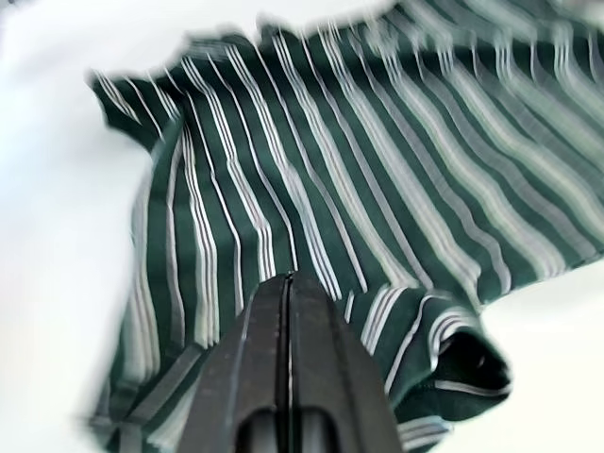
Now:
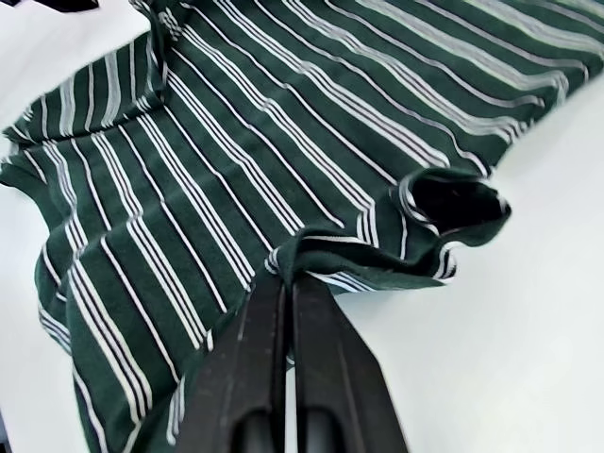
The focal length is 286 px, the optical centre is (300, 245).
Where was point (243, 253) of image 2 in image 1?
hidden
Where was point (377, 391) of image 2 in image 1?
on the gripper
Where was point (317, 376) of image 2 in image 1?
on the gripper
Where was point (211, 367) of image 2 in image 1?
on the gripper
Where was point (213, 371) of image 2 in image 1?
on the gripper
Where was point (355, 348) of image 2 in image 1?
on the gripper
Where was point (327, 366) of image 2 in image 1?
on the gripper
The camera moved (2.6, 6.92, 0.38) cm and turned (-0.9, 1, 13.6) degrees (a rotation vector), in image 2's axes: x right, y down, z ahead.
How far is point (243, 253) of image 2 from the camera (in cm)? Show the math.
Same point in image 1: hidden, so can't triangulate
Depth ≈ 18.4 cm
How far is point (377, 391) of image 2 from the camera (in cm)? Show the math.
Same point in image 1: it moves with the camera, so can't triangulate
Depth ≈ 5.5 cm
